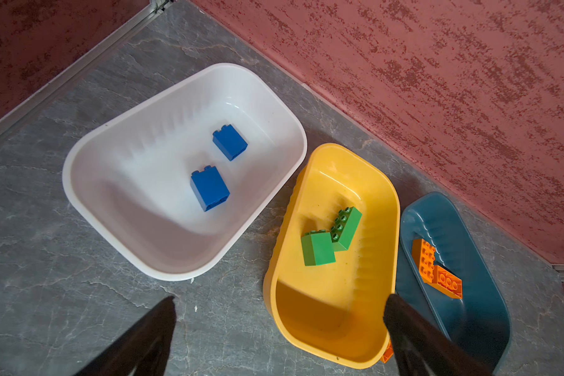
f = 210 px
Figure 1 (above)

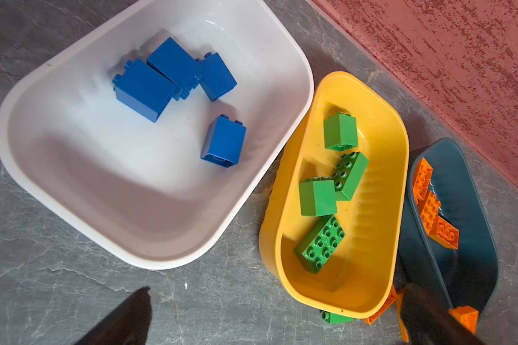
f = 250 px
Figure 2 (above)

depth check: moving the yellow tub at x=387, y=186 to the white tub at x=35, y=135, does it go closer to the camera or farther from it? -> closer
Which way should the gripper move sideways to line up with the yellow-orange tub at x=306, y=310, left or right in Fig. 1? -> right
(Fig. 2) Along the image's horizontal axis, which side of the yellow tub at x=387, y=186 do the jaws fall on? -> left
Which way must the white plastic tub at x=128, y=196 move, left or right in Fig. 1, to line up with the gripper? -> right
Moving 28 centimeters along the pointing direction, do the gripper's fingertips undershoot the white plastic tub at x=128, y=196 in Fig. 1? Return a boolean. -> false
